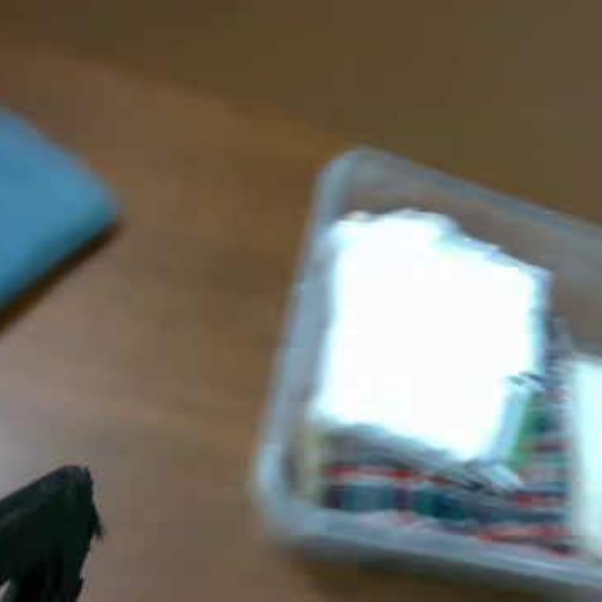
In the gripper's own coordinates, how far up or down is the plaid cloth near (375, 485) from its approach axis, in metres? down: 0.165 metres
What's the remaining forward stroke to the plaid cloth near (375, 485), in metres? approximately 0.168 metres
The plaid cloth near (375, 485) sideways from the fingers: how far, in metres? right: 0.010 metres
